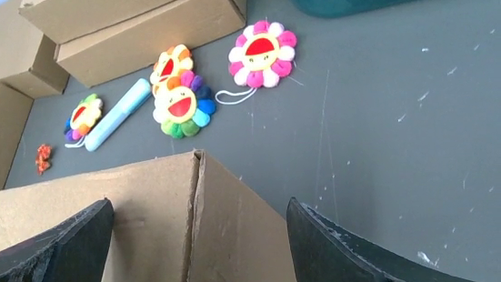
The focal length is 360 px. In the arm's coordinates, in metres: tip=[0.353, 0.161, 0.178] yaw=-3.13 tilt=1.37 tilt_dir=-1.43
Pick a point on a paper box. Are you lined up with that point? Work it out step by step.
Paper box: pixel (201, 251)
Where the gripper would land if it went straight down: (201, 207)
Offset right in the image ~ 0.005 m
Offset up in the image ~ -0.020 m
Image right, in the arm's axes = (cos(yaw), sin(yaw)) = (cos(-3.13), sin(-3.13)) = (-1.000, -0.012)
Image up, in the arm's axes = (-sin(yaw), cos(yaw)) = (0.012, -1.000)
Move = offset right * image right + offset up * image up = 0.005 * (-1.000, -0.012) + (-0.020) * (0.012, -1.000) = (-0.005, 0.020) m
New position = tip + move = (0.353, 0.161) + (-0.005, 0.020) = (0.348, 0.181) m
Distance to move = sqrt((-0.005)**2 + 0.020**2) = 0.021 m
Lined up (within 0.02 m)? 0.021 >= 0.02, so no
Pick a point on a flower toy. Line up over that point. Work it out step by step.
Flower toy: pixel (185, 110)
Where the gripper would land if it went straight down: (201, 207)
Offset right in the image ~ -0.111 m
Offset up in the image ~ 0.166 m
Image right, in the arm's axes = (cos(yaw), sin(yaw)) = (cos(-3.13), sin(-3.13)) = (-1.000, -0.012)
Image up, in the arm's axes = (-sin(yaw), cos(yaw)) = (0.012, -1.000)
Move = offset right * image right + offset up * image up = -0.111 * (-1.000, -0.012) + 0.166 * (0.012, -1.000) = (0.113, -0.165) m
New position = tip + move = (0.353, 0.161) + (0.113, -0.165) = (0.466, -0.004) m
Distance to move = sqrt(0.113**2 + (-0.165)**2) = 0.200 m
Already lined up (within 0.02 m)? 0.200 >= 0.02, so no
